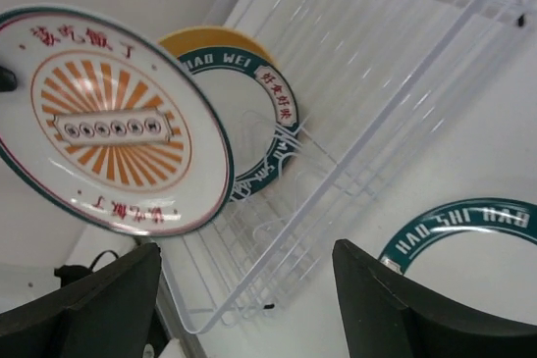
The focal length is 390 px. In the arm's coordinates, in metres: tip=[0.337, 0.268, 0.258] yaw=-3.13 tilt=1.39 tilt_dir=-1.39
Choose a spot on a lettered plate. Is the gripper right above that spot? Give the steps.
Lettered plate: at (252, 98)
Spot straight below the gripper: (448, 318)
Offset right in the image ≈ -0.128 m
Offset up in the image ≈ 0.237 m
Image right, in the arm's axes = (cos(yaw), sin(yaw)) = (cos(-3.13), sin(-3.13)) = (-1.000, -0.012)
Image up, in the arm's axes = (-sin(yaw), cos(yaw)) = (0.012, -1.000)
Move = offset right * image right + offset up * image up = -0.128 * (-1.000, -0.012) + 0.237 * (0.012, -1.000) = (0.131, -0.235) m
New position = tip + move = (0.337, 0.268) + (0.131, -0.235) = (0.468, 0.033) m
Length of the move = sqrt(0.131^2 + (-0.235)^2) = 0.269 m
Lined up (within 0.02 m)? 0.269 >= 0.02, so no
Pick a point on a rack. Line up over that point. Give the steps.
Rack: at (388, 46)
Spot straight below the gripper: (448, 318)
Offset right in the image ≈ 0.002 m
Offset up in the image ≈ 0.282 m
Image right, in the arm's axes = (cos(yaw), sin(yaw)) = (cos(-3.13), sin(-3.13)) = (-1.000, -0.012)
Image up, in the arm's axes = (-sin(yaw), cos(yaw)) = (0.012, -1.000)
Move = offset right * image right + offset up * image up = 0.002 * (-1.000, -0.012) + 0.282 * (0.012, -1.000) = (0.001, -0.282) m
New position = tip + move = (0.337, 0.268) + (0.001, -0.282) = (0.338, -0.014) m
Length of the move = sqrt(0.001^2 + (-0.282)^2) = 0.282 m
Lined up before the move (within 0.02 m)? 0.282 >= 0.02, so no
